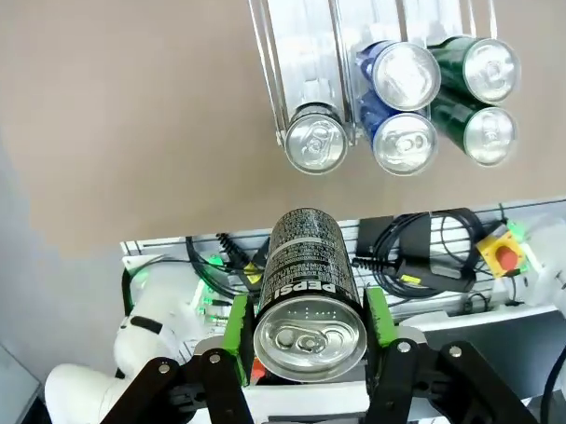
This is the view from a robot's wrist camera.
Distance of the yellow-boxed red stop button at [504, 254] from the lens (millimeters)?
The camera is 503 mm from the yellow-boxed red stop button at [504, 254].
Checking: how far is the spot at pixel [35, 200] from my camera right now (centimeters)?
Estimated at 49.4 cm.
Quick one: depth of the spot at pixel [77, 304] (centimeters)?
Estimated at 209.3 cm.
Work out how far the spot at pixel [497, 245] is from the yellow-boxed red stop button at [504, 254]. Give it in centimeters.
Roughly 3.4 cm.
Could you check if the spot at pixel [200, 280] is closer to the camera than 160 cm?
Yes
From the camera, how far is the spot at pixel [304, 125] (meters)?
0.269 m or so.
